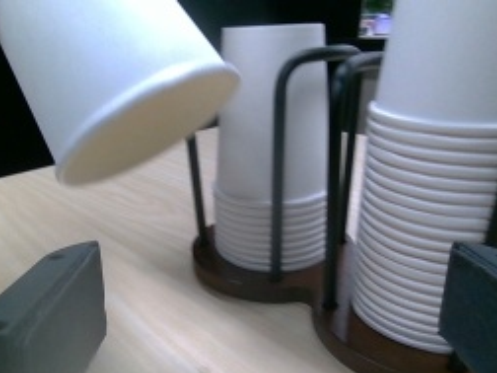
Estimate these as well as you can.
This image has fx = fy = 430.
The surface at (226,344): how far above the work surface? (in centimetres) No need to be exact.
approx. 0 cm

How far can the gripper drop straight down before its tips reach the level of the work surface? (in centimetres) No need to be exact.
approx. 9 cm

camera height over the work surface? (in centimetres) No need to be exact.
approx. 14 cm

